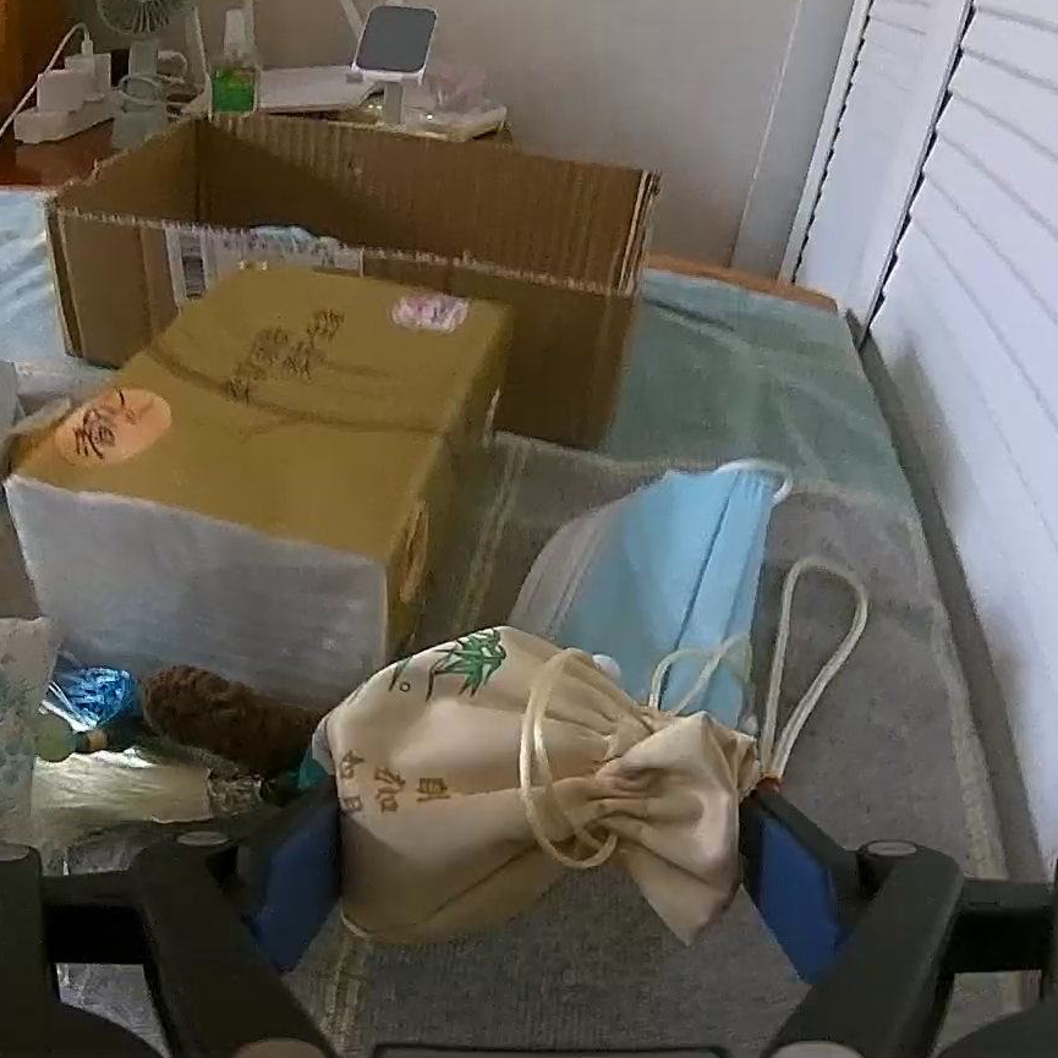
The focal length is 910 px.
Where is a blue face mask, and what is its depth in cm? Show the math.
Position in the image: (653, 581)
Endpoints: (542, 552), (756, 596)
Apparent span = √((756 - 542)² + (596 - 552)²) = 218 px
Physical span ≈ 5.4 cm
Distance from the camera = focal length × physical span / apparent span = 910 × 5.4 / 218 = 22.5 cm
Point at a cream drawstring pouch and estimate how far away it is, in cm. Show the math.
Position in the image: (491, 763)
Endpoints: (337, 785), (755, 783)
Apparent span = √((755 - 337)² + (785 - 783)²) = 418 px
Physical span ≈ 6.2 cm
Distance from the camera = focal length × physical span / apparent span = 910 × 6.2 / 418 = 13.5 cm
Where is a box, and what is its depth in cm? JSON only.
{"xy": [552, 239], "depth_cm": 39.6}
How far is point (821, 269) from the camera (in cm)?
81.1
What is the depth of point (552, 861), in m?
0.127
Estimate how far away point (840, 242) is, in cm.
74.0
